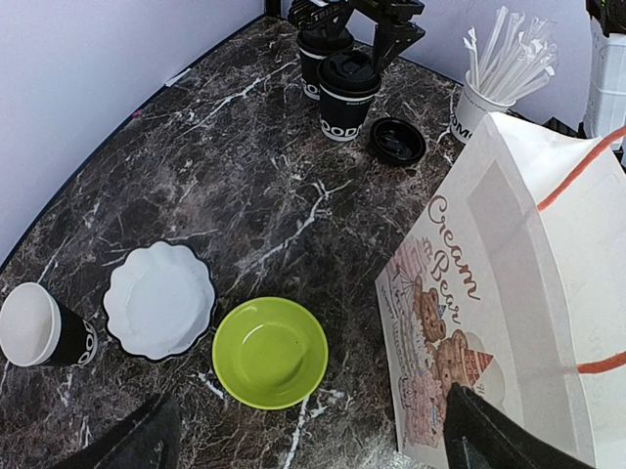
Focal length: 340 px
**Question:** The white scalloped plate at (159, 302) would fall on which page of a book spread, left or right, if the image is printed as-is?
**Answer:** left

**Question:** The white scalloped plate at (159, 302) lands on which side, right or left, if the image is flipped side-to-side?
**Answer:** right

